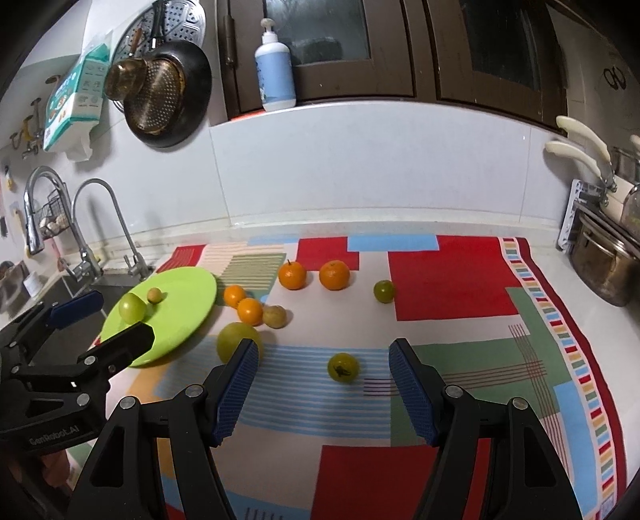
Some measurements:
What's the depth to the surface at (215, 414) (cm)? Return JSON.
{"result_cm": 6.4}

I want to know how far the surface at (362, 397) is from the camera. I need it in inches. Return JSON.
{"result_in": 8.0}

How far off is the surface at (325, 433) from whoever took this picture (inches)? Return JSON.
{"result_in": 7.0}

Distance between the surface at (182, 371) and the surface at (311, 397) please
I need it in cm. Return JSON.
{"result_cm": 15.5}

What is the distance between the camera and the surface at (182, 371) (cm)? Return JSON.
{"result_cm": 23.6}

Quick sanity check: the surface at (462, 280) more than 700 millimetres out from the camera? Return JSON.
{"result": false}

